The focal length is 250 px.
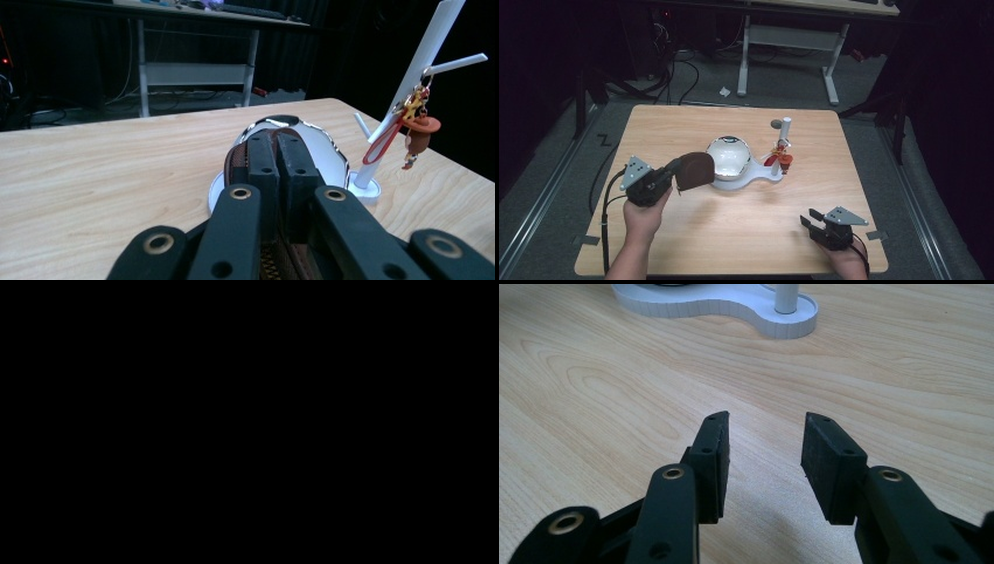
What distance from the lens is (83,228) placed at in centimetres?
26.6

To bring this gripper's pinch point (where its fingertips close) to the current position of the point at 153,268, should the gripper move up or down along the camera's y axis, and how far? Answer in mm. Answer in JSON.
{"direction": "down", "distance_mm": 18}

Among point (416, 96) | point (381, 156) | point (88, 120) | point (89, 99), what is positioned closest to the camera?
point (416, 96)

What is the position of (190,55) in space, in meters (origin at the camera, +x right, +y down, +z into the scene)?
(-0.400, -0.598, 1.780)

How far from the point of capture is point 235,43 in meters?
1.864

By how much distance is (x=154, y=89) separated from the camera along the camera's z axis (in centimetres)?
208.4

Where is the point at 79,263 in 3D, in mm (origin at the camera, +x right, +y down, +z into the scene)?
(-157, 115, 235)

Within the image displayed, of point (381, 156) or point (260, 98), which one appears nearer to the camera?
point (381, 156)

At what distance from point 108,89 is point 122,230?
1.809 meters

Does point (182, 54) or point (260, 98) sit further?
point (260, 98)

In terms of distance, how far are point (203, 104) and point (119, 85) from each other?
0.642 m

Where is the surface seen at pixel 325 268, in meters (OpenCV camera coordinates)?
(0.020, 0.033, 0.066)

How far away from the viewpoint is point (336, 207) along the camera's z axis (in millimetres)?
66

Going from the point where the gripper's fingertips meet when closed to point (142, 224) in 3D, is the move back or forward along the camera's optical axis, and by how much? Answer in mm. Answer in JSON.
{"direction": "forward", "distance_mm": 167}

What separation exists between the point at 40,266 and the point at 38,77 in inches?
71.13

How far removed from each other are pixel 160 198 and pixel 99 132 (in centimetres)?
18.7

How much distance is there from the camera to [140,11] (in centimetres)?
97.3

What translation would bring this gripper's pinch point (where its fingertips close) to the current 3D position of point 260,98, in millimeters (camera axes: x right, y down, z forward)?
(116, -405, 2303)

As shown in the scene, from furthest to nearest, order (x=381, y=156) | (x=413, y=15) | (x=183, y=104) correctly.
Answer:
1. (x=183, y=104)
2. (x=413, y=15)
3. (x=381, y=156)

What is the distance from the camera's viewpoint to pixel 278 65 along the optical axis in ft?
7.774

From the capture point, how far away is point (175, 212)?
0.989ft

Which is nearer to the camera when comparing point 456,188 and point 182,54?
point 456,188

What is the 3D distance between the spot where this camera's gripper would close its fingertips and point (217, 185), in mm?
226

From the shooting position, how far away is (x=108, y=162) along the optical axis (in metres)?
0.358

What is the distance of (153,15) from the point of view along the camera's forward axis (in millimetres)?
1001

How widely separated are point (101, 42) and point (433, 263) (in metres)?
1.970

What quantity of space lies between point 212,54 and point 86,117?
964mm
